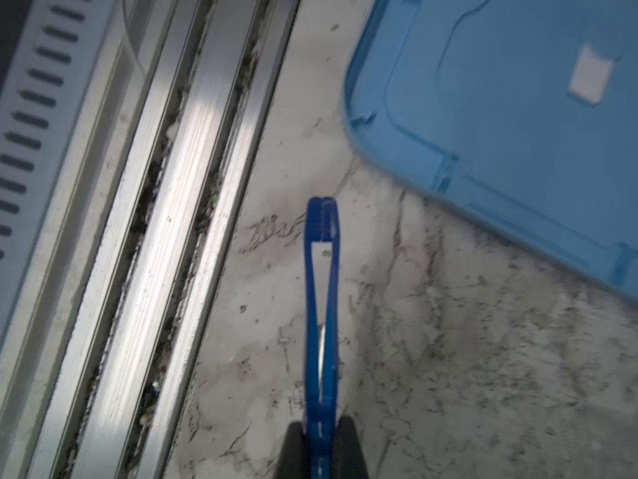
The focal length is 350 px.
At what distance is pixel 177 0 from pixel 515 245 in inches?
8.63

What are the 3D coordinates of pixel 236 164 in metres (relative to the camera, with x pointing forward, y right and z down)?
(0.184, -0.044, -0.037)

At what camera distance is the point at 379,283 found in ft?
0.610

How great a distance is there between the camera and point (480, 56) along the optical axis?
0.193m

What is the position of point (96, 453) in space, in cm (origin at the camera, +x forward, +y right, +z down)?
(16.9, -10.9, 9.8)

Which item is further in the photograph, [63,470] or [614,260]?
[614,260]

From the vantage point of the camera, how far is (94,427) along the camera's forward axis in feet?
0.555

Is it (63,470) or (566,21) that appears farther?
(566,21)

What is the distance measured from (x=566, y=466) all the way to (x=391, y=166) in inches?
6.88

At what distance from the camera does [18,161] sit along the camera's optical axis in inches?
6.81

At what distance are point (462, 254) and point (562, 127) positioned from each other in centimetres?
8.5

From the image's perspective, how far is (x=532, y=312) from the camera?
192 mm

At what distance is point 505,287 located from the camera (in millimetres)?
192

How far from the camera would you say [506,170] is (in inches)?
7.48

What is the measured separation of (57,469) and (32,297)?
8.0 centimetres

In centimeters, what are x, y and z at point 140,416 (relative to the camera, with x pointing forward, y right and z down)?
(17.2, -8.9, 8.2)

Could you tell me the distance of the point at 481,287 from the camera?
19.1 centimetres

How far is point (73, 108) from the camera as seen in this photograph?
0.581 feet

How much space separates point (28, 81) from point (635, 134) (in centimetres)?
32.4

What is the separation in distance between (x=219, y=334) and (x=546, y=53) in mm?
225
